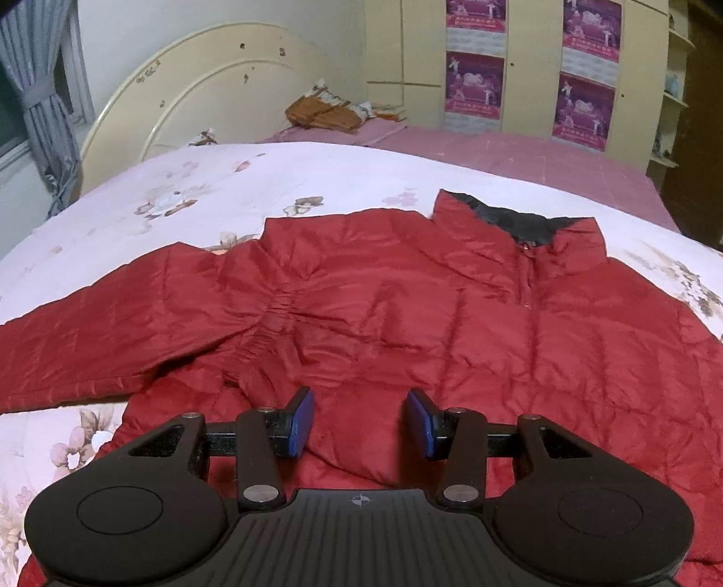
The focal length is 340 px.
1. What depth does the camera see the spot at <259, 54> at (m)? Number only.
1.196
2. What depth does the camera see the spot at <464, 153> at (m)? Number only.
1.286
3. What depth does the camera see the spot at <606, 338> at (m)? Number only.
0.200
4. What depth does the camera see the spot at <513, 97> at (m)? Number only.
1.738
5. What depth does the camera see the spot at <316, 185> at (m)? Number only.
0.426
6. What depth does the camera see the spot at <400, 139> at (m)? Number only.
1.529
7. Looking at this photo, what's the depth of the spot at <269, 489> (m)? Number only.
0.058
